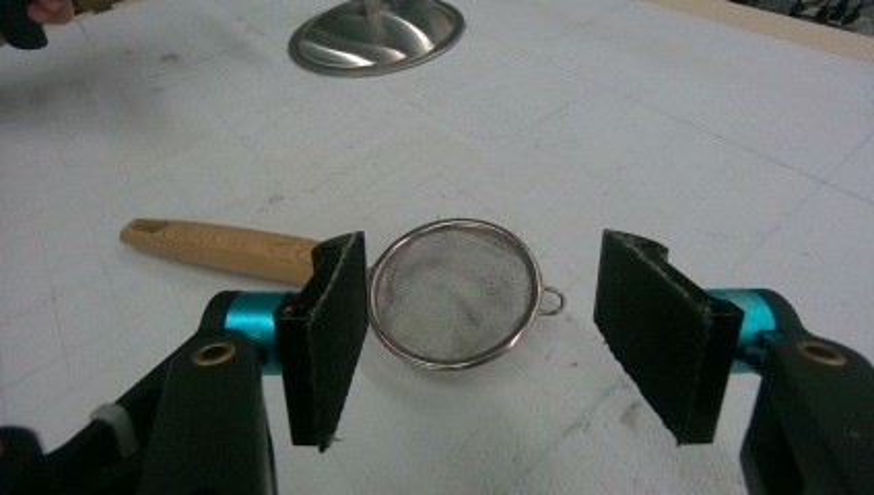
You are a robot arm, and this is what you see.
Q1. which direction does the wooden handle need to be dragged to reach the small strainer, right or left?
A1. right

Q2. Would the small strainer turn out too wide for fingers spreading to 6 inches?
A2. no

